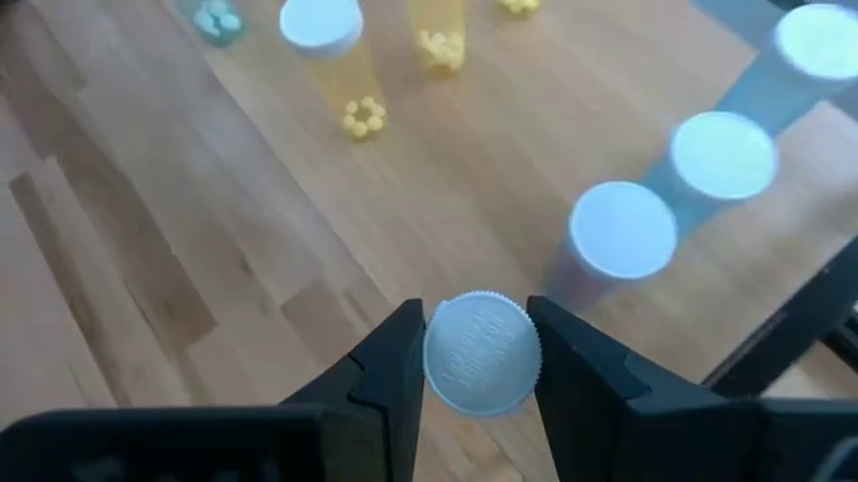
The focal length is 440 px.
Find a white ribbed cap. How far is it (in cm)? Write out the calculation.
Location: (721, 146)
Endpoints: (670, 155), (776, 155)
Span in the image = 776 - 670 = 106 px
True span ≈ 2.7 cm
Depth = focal length * true span / span in the image = 440 * 2.7 / 106 = 11.2 cm
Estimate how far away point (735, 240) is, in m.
0.168
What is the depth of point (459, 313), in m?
0.095
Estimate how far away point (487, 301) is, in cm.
9.5
